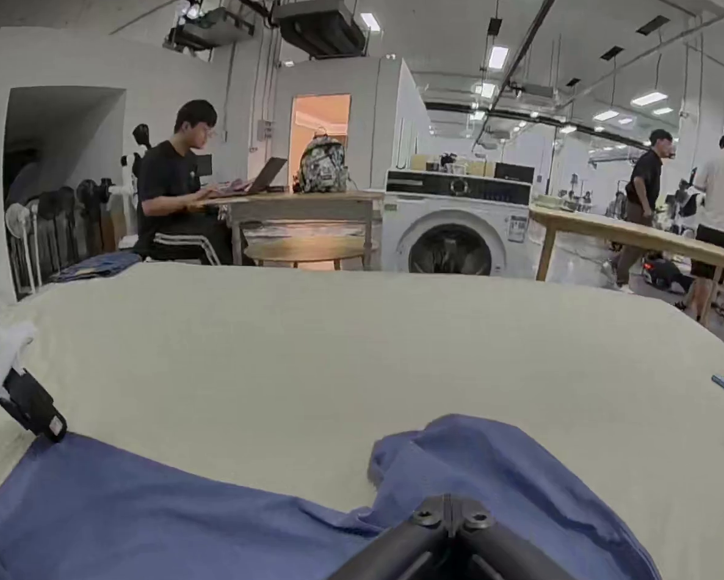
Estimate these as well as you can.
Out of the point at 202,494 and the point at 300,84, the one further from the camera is the point at 300,84.
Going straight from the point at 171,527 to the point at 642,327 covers 0.9 m.
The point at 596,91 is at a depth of 6.1 m.
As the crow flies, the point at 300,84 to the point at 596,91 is 6.5 m.
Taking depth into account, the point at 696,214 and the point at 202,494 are 4.6 m apart.
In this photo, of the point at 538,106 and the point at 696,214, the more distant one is the point at 538,106.
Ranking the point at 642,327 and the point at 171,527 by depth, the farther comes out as the point at 642,327.
